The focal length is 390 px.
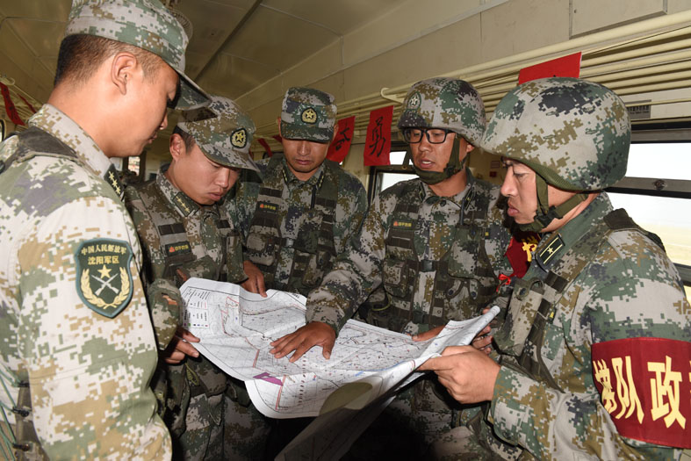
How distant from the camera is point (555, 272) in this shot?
1.10 meters

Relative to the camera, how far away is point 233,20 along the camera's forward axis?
3.71m

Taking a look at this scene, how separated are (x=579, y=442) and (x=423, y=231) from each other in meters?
1.10

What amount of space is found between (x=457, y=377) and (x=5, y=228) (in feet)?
3.51

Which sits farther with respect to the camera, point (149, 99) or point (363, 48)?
point (363, 48)

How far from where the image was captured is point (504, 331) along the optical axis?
4.06 ft

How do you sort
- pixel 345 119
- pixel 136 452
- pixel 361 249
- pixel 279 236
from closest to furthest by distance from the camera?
pixel 136 452
pixel 361 249
pixel 279 236
pixel 345 119

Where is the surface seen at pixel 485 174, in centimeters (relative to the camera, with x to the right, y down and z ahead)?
(94, -38, 259)

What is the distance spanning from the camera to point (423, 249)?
73.4 inches

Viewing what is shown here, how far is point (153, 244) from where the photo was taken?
147 cm

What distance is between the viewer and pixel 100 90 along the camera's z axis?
805 millimetres

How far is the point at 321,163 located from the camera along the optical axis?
2.55 meters

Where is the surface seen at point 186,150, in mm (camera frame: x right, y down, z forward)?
(-699, -351, 1694)

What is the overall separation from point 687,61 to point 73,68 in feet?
6.10

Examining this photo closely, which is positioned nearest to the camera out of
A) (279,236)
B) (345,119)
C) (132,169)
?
(279,236)

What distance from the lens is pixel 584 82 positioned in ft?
3.74

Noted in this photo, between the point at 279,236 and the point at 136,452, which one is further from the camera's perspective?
the point at 279,236

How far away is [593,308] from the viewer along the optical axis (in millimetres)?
955

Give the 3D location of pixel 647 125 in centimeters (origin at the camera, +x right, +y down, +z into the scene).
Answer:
(138, -48, 176)

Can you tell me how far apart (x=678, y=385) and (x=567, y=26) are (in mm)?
1779

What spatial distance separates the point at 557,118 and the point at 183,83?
1.07 meters

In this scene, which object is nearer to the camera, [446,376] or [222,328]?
[446,376]

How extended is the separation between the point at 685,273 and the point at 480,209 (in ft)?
2.99
